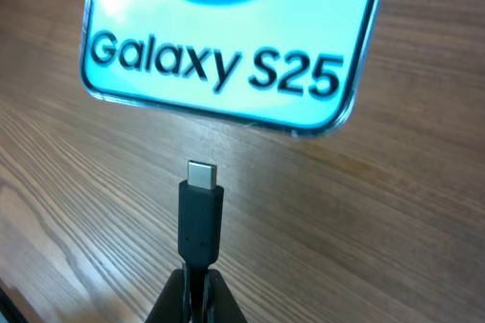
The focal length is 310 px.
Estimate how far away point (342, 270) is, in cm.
26.2
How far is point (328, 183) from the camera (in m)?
0.28
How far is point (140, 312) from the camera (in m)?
0.34
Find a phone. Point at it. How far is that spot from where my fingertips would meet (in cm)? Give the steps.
Where the fingertips would meet: at (196, 284), depth ~ 9.5 cm
Phone: at (252, 61), depth ~ 6.9 cm
Forward = object depth - fingertip depth = 6.9 - 9.5 = -2.6 cm
Right of the fingertips ~ 1.3 cm
Down from the fingertips ~ -5.9 cm
Straight-line distance = sqrt(forward**2 + right**2 + down**2) = sqrt((-2.6)**2 + 1.3**2 + (-5.9)**2) = 6.6 cm
